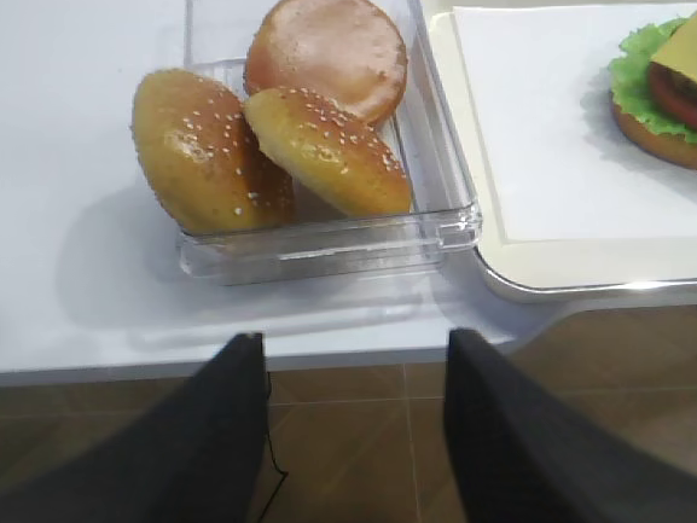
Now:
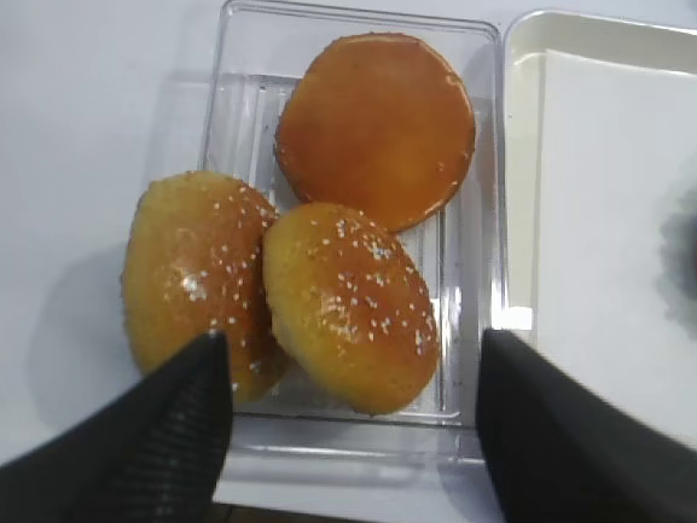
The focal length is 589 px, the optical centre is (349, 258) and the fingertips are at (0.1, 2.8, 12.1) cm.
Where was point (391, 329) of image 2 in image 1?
[360, 143]
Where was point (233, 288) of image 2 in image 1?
[223, 129]
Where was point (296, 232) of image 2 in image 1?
[268, 91]
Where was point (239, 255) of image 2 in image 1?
[225, 112]
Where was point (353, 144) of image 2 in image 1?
[306, 69]
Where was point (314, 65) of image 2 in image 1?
[264, 21]
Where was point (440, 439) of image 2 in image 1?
[432, 278]
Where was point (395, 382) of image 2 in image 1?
[371, 183]
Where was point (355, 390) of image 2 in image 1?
[338, 184]
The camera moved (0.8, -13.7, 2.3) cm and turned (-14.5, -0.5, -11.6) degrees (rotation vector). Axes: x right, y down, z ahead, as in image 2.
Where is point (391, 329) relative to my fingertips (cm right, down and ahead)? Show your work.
Same point in image 1: (360, 143)
Lens distortion: small
Corrected for the turn = (360, 143) rotated by (14.5, 0.5, 11.6) degrees = (407, -17)
Disparity in y = -17 − 329 = -346 px
Pixels from centre = -17 − 258 = -275 px
Depth = (focal length × move down − pixels from centre × move ahead) / disparity = (589 × (-13.7) − (-275) × 2.3) / (-346) = (-8069.3 − (-632.5)) / (-346) = -7436.8 / (-346) = 21.5 cm
Right of the camera = (x − centre x) × depth / focal length = (391 − 349) × 21.5 / 589 = 1.5 cm
Down from the camera = (y − centre y) × depth / focal length = (329 − 258) × 21.5 / 589 = 2.6 cm
Offset = (right, down, depth) − fingertips = (1.5, 2.6, 21.5) − (0.1, 2.8, 12.1) = (1.4, -0.2, 9.4) cm
Would closing now pinch that exact spot? no
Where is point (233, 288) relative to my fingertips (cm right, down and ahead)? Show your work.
Same point in image 1: (223, 129)
Lens distortion: small
Corrected for the turn = (223, 129) rotated by (14.5, 0.5, 11.6) degrees = (263, -64)
Disparity in y = -64 − 288 = -352 px
Pixels from centre = -64 − 258 = -322 px
Depth = (focal length × move down − pixels from centre × move ahead) / disparity = (589 × (-13.7) − (-322) × 2.3) / (-352) = (-8069.3 − (-740.6)) / (-352) = -7328.7 / (-352) = 20.8 cm
Right of the camera = (x − centre x) × depth / focal length = (233 − 349) × 20.8 / 589 = -4.1 cm
Down from the camera = (y − centre y) × depth / focal length = (288 − 258) × 20.8 / 589 = 1.1 cm
Offset = (right, down, depth) − fingertips = (-4.1, 1.1, 20.8) − (0.1, 2.8, 12.1) = (-4.2, -1.7, 8.7) cm
Would closing now pinch that exact spot? no
